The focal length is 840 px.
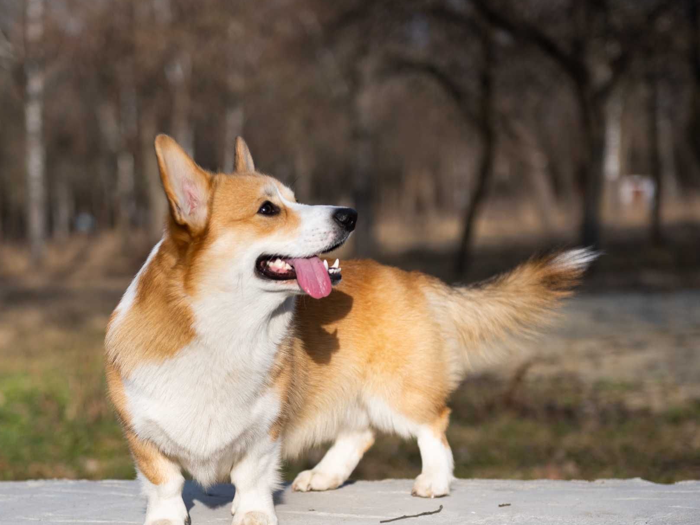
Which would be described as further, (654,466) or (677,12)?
(677,12)

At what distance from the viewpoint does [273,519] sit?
3171 mm

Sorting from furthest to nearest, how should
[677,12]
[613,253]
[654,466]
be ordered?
[613,253] → [677,12] → [654,466]

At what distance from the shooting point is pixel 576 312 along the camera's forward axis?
11.9m

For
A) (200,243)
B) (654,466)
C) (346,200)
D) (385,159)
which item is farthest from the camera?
(385,159)

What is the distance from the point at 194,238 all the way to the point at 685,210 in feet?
82.8

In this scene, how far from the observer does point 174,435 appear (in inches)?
117

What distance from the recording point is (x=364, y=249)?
757 inches

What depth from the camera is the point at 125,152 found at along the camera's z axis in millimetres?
27450

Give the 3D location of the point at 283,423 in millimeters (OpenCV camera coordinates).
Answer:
(-267, 646, 3368)

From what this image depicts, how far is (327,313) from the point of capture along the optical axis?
12.3 ft

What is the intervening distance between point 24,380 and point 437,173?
45071mm

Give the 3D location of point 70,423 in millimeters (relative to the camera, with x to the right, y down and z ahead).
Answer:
(-2343, 1348, 6956)

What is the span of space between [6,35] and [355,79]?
872cm

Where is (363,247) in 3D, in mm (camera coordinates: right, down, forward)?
(305, -347, 19262)

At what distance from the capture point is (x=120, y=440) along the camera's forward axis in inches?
260

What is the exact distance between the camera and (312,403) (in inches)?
142

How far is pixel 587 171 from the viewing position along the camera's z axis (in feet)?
49.3

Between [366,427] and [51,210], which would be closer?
[366,427]

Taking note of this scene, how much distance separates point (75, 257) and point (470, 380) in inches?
525

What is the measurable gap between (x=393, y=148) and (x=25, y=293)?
3090cm

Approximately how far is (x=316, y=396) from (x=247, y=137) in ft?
87.4

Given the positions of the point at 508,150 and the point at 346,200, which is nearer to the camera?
the point at 508,150
